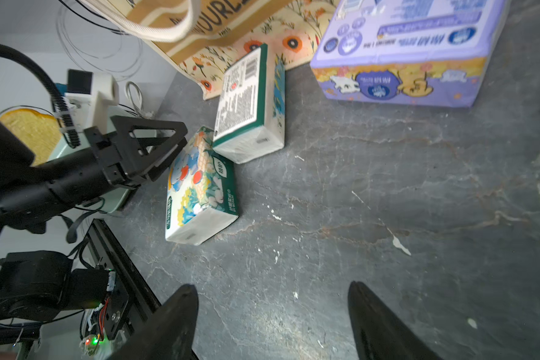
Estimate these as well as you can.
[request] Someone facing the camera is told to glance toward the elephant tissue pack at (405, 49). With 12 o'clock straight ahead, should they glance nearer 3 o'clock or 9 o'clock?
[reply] 9 o'clock
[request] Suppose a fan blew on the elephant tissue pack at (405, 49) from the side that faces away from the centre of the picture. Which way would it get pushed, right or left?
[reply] left
